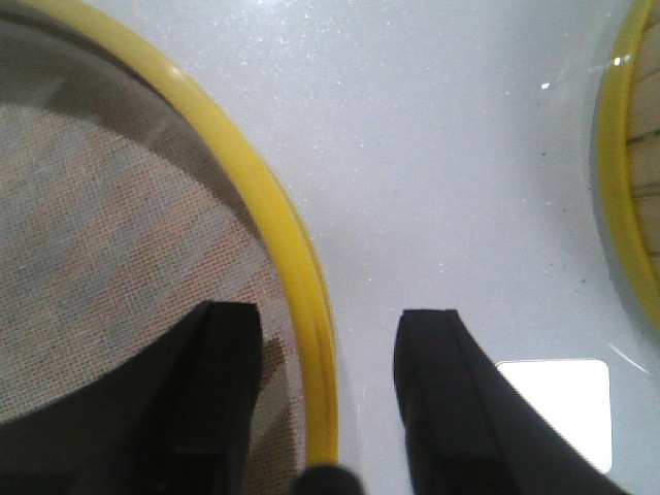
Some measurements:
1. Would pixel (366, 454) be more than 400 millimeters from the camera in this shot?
No.
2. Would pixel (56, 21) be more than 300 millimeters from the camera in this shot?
No.
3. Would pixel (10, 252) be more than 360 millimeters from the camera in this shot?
No.
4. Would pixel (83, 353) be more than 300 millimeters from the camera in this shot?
No.
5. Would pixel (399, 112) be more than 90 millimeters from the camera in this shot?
Yes.
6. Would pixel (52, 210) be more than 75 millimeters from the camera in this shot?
Yes.
